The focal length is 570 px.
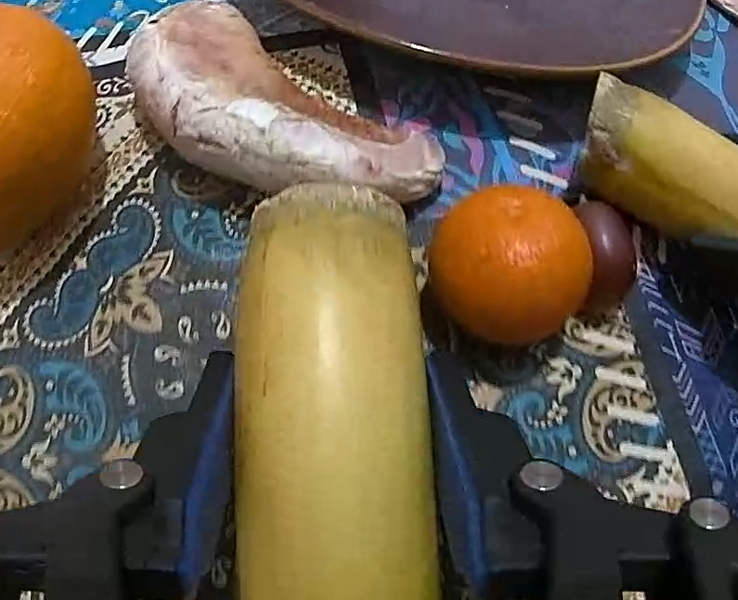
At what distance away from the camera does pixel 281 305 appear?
10.4 cm

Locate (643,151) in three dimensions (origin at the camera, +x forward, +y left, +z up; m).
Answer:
(0.129, -0.070, 0.035)

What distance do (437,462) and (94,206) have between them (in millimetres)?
111

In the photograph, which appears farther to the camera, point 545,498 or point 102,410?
point 102,410

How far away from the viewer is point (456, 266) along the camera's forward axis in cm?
11.8

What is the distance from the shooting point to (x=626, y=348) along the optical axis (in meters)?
0.138

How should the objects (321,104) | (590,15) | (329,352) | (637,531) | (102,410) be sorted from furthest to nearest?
(590,15) > (321,104) > (102,410) > (329,352) > (637,531)

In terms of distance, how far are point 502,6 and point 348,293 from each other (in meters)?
0.132

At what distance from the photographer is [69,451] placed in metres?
0.118

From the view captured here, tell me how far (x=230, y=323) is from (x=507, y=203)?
69 millimetres

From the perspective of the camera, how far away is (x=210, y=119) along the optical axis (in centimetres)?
12.7

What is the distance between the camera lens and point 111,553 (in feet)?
0.209

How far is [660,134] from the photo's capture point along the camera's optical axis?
0.421ft

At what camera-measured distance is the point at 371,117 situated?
15.9 centimetres

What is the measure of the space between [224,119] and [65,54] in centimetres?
4.6

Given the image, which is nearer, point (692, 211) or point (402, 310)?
point (402, 310)

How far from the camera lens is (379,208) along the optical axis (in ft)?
0.384

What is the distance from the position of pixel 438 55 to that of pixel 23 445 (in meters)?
0.146

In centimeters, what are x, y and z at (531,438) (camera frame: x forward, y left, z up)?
(12.8, -3.8, -3.3)

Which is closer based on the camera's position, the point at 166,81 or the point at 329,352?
the point at 329,352

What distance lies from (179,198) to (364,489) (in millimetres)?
94

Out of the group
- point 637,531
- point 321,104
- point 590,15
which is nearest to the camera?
point 637,531

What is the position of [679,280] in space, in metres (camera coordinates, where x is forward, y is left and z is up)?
(0.147, -0.089, 0.003)
